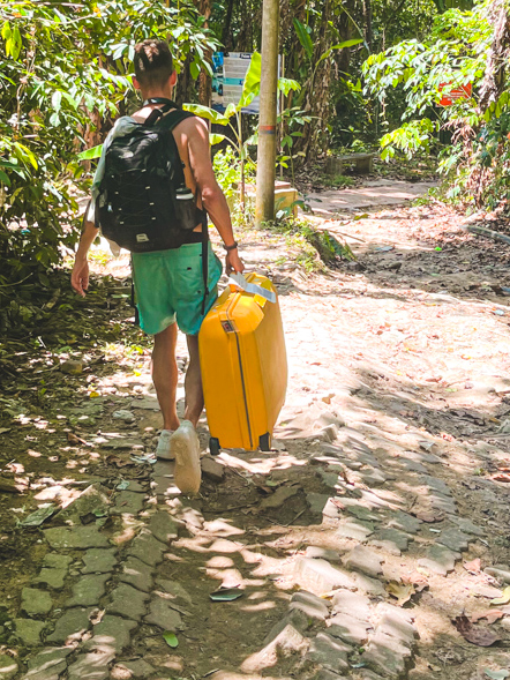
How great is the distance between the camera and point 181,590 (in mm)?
3995

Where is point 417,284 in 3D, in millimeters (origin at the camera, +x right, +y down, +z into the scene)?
(1750, -618, 10514)

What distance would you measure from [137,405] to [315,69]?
14.7 meters

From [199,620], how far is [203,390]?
1.08 m

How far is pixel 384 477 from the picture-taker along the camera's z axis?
522 centimetres

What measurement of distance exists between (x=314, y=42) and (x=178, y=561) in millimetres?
17127

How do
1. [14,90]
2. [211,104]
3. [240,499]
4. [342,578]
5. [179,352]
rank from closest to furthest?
[342,578] < [240,499] < [14,90] < [179,352] < [211,104]

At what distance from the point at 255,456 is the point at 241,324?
113cm

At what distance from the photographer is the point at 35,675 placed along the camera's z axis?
3295mm

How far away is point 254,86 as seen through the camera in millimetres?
14042

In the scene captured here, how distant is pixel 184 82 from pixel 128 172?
9158 mm

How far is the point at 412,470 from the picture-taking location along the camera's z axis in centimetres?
542

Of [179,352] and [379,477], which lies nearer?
[379,477]

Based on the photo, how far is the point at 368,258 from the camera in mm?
12085

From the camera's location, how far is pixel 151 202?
14.0 feet

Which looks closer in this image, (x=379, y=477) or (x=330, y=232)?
(x=379, y=477)

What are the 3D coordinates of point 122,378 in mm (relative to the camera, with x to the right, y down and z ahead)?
(-849, 232, 6242)

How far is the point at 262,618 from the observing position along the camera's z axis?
383 cm

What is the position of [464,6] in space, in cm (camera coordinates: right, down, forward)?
(436, -695, 1961)

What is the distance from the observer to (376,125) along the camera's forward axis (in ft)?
86.7

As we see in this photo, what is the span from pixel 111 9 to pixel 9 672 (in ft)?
13.2

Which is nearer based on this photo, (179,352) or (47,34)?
(47,34)

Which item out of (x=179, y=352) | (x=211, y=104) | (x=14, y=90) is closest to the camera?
(x=14, y=90)
